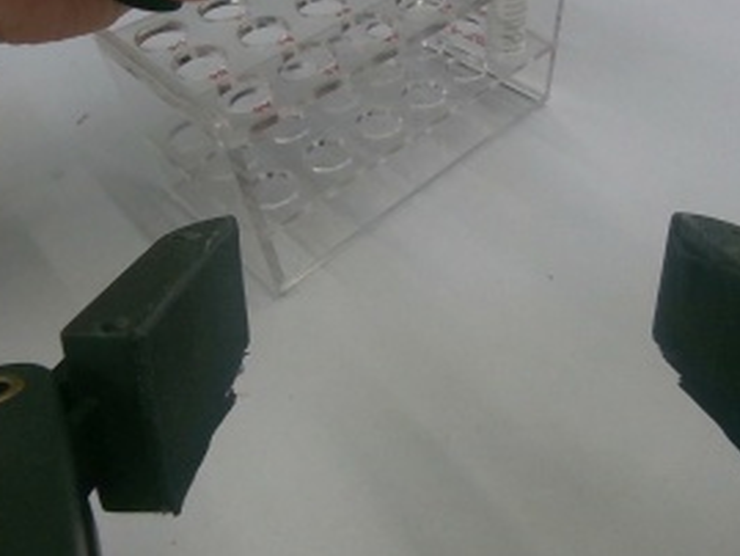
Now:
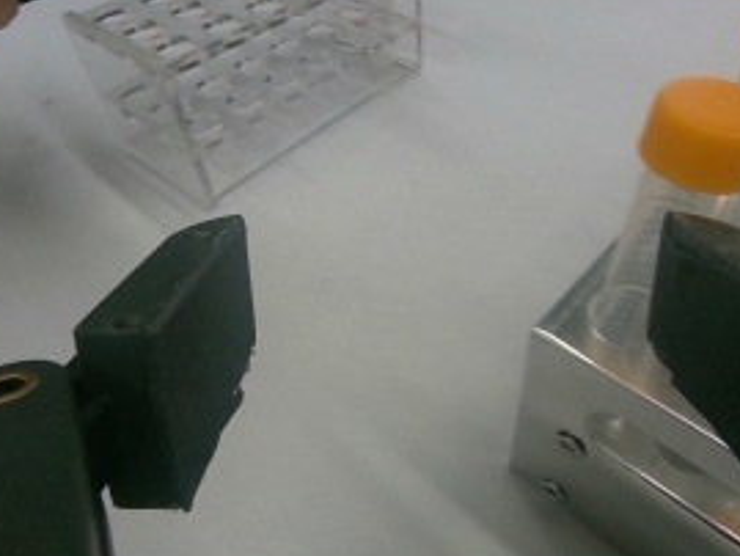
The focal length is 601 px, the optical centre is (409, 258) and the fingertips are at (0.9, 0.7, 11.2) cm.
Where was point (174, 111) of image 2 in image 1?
[234, 165]
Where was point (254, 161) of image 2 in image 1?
[341, 232]
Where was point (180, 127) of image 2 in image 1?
[240, 190]
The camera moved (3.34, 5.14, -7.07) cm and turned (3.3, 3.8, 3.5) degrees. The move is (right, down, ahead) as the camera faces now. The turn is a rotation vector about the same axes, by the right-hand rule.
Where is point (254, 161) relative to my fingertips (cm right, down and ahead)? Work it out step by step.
In image 1: (341, 232)
Lens distortion: small
Corrected for the turn = (341, 232) rotated by (-3.3, -3.8, -3.5) degrees = (300, 272)
Parallax in y = 272 − 161 = 111 px
Pixels from centre = 272 − 258 = 14 px
Depth = (focal length × move down − pixels from centre × move ahead) ÷ parallax = (601 × 5.14 − 14 × (-7.07)) ÷ 111 = (3089.14 − (-98.98)) ÷ 111 = 3188.12 ÷ 111 = 28.7 cm
Right of the camera = (x − centre x) × depth ÷ focal length = (254 − 409) × 28.7 ÷ 601 = -7.4 cm
Down from the camera = (y − centre y) × depth ÷ focal length = (161 − 258) × 28.7 ÷ 601 = -4.6 cm
Offset = (right, down, depth) − fingertips = (-7.4, -4.6, 28.7) − (0.9, 0.7, 11.2) = (-8.3, -5.3, 17.5) cm
Would closing now pinch that exact spot? no
